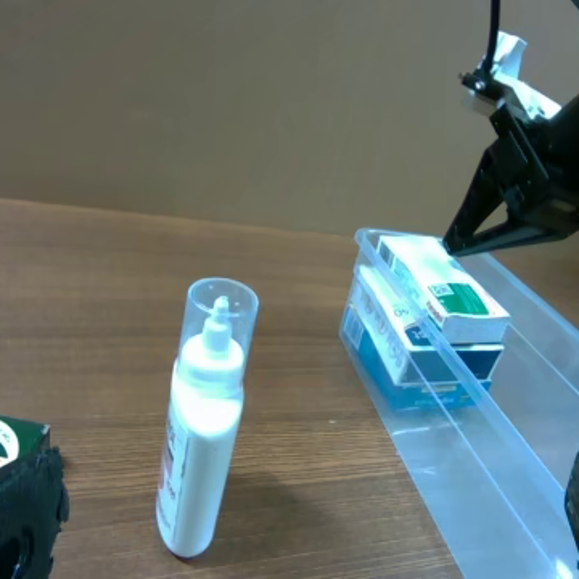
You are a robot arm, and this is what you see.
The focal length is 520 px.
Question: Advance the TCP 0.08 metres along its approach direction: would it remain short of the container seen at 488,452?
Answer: yes

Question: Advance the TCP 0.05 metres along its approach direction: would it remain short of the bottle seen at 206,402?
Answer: yes

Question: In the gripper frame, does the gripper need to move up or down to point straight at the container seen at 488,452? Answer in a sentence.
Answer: For pointing at the container seen at 488,452, the required vertical shift in the gripper's frame is down.

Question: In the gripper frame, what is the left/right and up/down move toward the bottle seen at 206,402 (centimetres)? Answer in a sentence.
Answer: Aligning the claw with the bottle seen at 206,402 in the gripper's frame takes 4.6 centimetres to the left and 6.4 centimetres down.

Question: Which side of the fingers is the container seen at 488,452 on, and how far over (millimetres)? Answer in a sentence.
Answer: Centering the tool tip on the container seen at 488,452 calls for a sideways translation of 88 millimetres to the right.

